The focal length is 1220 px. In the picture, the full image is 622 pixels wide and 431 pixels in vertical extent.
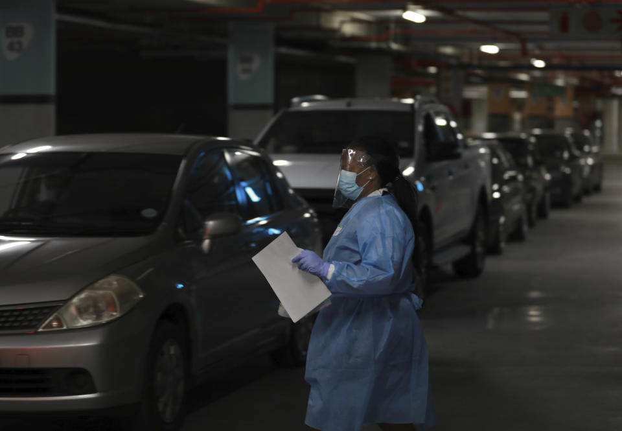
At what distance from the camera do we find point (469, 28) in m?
35.0

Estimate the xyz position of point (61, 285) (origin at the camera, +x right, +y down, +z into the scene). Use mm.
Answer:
(-1237, 348, 6035)

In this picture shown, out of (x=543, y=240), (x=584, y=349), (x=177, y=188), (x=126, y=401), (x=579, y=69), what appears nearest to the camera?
(x=126, y=401)

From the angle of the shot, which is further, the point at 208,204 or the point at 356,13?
the point at 356,13

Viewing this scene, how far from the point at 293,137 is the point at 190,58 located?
3116 cm

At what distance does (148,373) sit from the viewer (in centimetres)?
620

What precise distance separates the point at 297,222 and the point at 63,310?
9.66 feet

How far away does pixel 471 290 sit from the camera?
13602 mm

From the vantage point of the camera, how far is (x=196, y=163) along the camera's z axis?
7.54 metres

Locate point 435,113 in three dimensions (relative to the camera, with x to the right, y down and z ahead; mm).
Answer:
(1390, -1146, 13609)

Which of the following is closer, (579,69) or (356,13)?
(356,13)

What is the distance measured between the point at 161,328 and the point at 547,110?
71.0 m

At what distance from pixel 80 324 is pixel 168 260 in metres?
0.80

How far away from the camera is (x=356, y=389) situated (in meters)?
4.82

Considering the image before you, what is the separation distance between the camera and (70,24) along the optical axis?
3191cm

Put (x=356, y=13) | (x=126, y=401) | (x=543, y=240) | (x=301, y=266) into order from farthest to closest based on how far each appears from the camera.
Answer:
(x=356, y=13), (x=543, y=240), (x=126, y=401), (x=301, y=266)

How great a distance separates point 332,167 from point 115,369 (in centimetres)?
639

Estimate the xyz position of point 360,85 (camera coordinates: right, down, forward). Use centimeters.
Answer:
(149, -391, 3662)

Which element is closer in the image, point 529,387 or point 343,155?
point 343,155

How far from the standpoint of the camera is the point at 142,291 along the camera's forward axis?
6227mm

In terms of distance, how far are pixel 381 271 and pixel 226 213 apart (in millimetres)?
2619

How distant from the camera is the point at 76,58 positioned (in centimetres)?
4881

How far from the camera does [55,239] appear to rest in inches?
260
